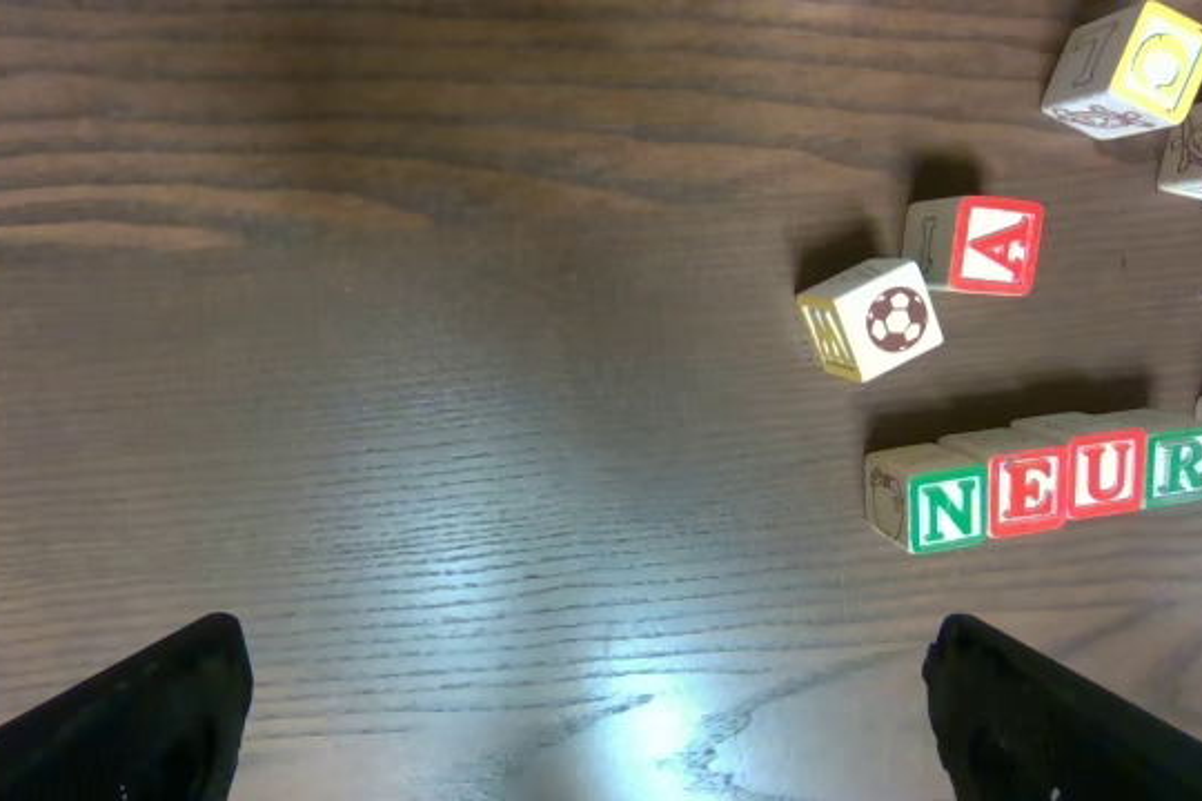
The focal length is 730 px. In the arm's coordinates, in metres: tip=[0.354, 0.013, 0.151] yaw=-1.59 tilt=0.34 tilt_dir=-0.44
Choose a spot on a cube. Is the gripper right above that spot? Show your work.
Cube: pixel (1134, 65)
Going straight down, the gripper lands at: (512, 431)
Gap right in the image ≈ 0.195 m
Gap up in the image ≈ 0.123 m
Image right, in the arm's axes = (cos(yaw), sin(yaw)) = (cos(-1.59), sin(-1.59)) = (-0.019, -1.000)
Image up, in the arm's axes = (-sin(yaw), cos(yaw)) = (1.000, -0.019)
Move = gap right * image right + gap up * image up = 0.195 * (-0.019, -1.000) + 0.123 * (1.000, -0.019) = (0.119, -0.197) m
New position = tip + move = (0.354, 0.013) + (0.119, -0.197) = (0.473, -0.184) m
Distance to move = sqrt(0.119^2 + (-0.197)^2) = 0.230 m
Lined up (within 0.02 m)? 0.230 >= 0.02, so no
